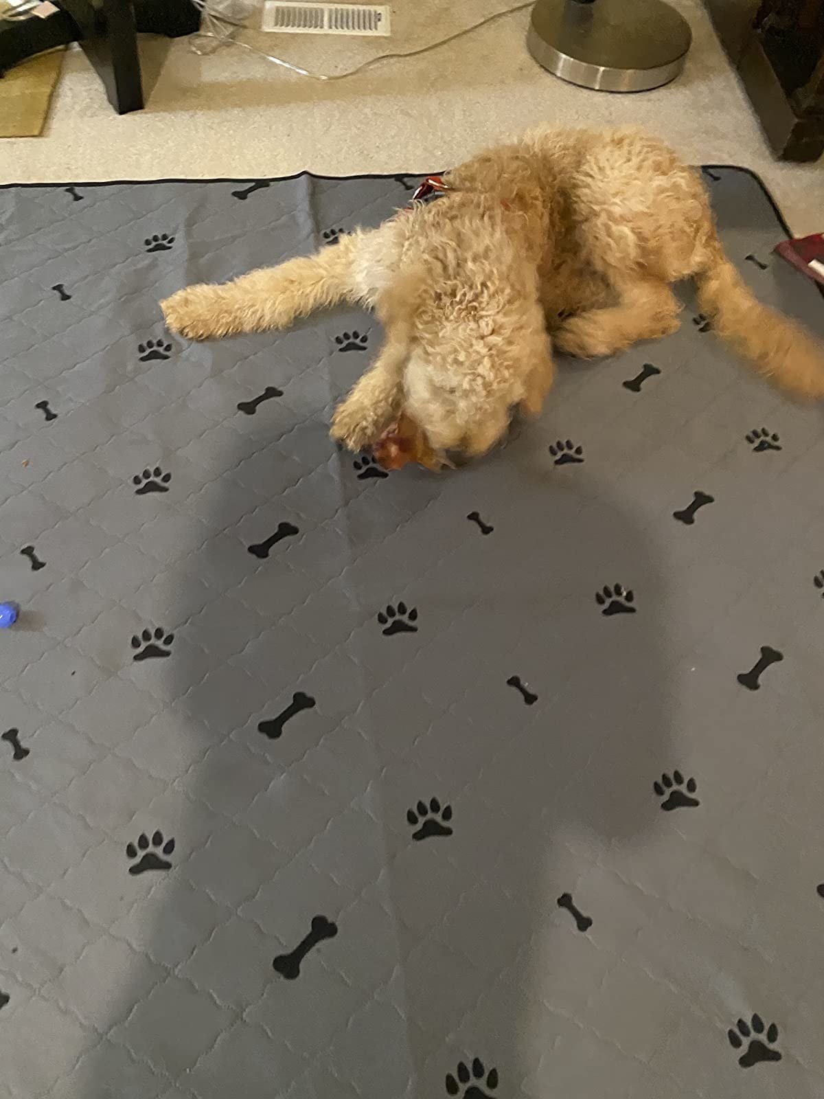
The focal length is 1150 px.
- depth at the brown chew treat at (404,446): 1466 millimetres
